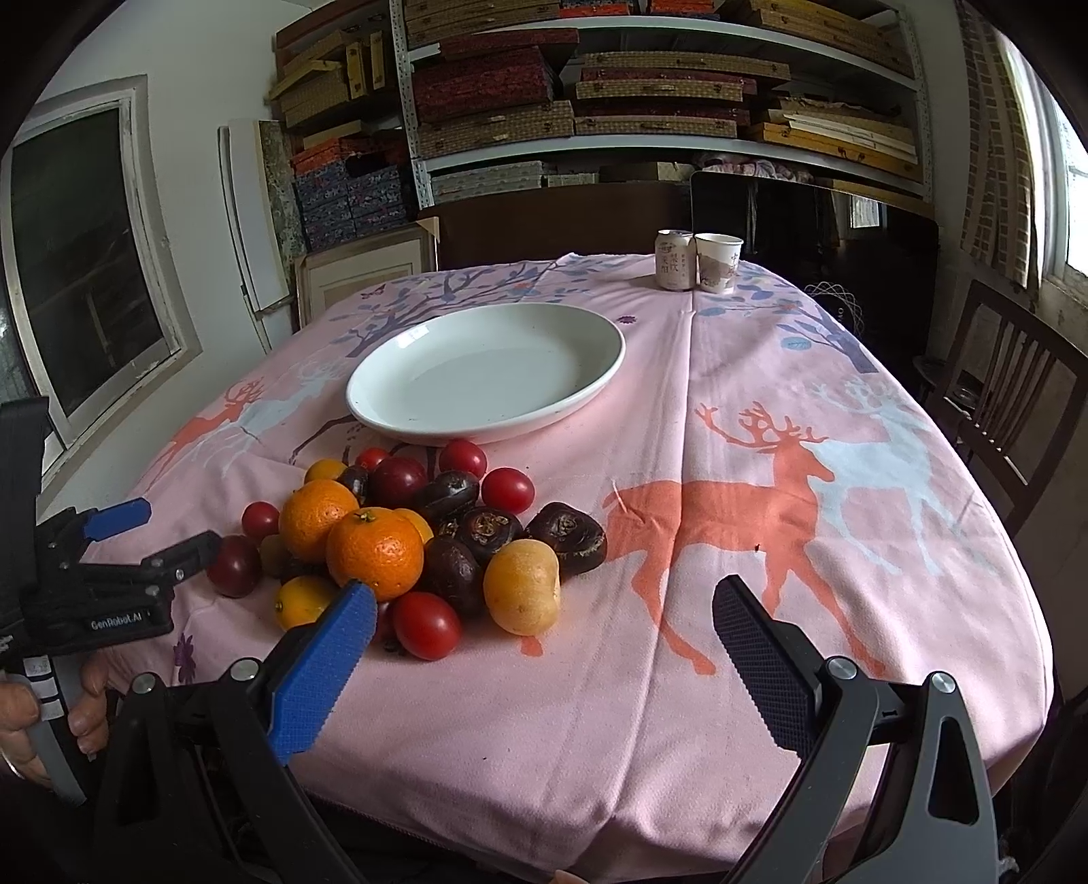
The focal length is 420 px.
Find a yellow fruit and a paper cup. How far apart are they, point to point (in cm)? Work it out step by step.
Yellow fruit: pixel (521, 586), depth ~ 16.9 cm
Paper cup: pixel (717, 262), depth ~ 52.2 cm
Difference across the image ~ 42.9 cm
Depth difference = 52.2 - 16.9 = 35.3 cm
Total distance = sqrt(difference across the image**2 + depth difference**2) = sqrt(42.9**2 + 35.3**2) = 55.6 cm
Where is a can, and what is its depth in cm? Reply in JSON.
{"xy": [672, 260], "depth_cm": 55.1}
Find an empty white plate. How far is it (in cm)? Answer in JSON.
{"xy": [487, 370], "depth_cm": 40.2}
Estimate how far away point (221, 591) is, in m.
0.194
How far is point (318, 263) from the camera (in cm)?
134.9
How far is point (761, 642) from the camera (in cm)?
8.2
